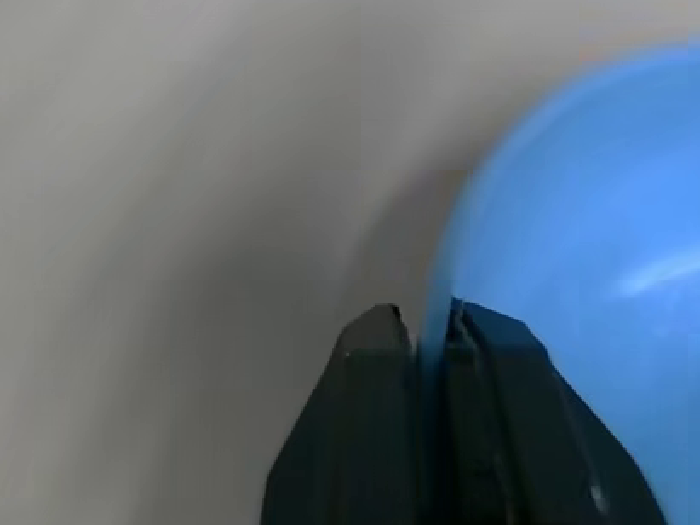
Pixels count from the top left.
pixel (671,333) range from camera (m) ... 0.132
pixel (334,208) range from camera (m) ... 0.158
pixel (21,471) range from camera (m) ... 0.125
